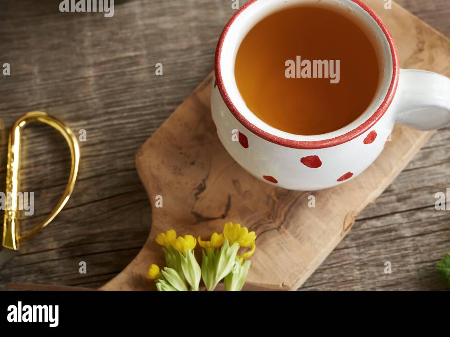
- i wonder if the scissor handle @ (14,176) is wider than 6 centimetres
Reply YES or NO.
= NO
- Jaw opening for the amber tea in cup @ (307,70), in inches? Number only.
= 2.8
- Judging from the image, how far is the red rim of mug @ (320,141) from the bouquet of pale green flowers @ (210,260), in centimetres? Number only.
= 9.3
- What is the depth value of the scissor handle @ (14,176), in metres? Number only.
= 0.497
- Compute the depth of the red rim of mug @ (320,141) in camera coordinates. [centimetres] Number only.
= 41.6
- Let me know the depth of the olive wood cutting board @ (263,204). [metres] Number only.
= 0.480
